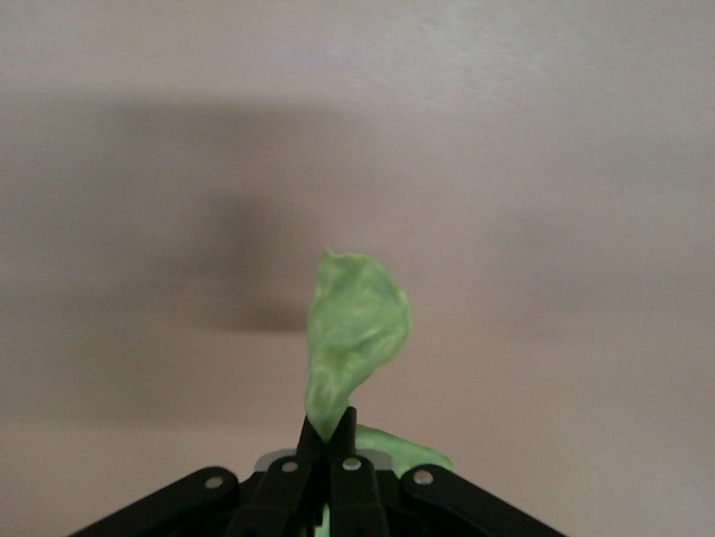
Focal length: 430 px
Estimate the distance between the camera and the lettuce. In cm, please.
14.2 cm
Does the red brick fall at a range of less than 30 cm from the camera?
no red brick visible
